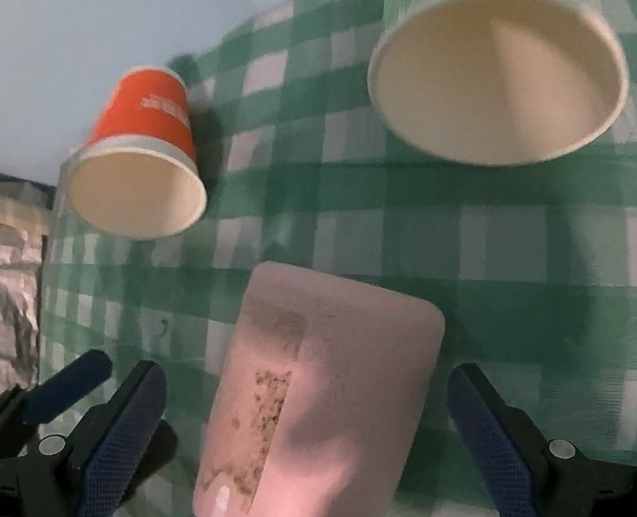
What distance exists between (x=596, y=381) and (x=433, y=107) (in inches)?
4.65

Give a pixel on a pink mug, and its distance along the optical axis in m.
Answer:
(315, 435), 0.097 m

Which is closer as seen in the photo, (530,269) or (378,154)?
(530,269)

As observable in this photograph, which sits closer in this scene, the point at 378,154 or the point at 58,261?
the point at 378,154

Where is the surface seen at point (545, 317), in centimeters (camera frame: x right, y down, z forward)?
(8.4, 2.1, 12.4)

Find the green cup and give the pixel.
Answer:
(484, 41)

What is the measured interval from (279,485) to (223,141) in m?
0.207

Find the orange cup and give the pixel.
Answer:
(143, 160)

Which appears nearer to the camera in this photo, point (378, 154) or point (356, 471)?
point (356, 471)

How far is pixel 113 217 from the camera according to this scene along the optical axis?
0.232 m

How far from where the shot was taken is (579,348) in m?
0.114

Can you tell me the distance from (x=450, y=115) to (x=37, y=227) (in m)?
0.597

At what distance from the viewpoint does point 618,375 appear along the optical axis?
0.339 feet

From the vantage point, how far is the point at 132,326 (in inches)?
10.28

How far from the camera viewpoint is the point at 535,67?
12.8 centimetres

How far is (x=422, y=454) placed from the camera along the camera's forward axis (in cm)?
13.9

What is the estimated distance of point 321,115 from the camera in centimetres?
19.8

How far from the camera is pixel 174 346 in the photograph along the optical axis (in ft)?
0.757

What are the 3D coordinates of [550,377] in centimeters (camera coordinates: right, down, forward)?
(8.5, 4.3, 11.8)
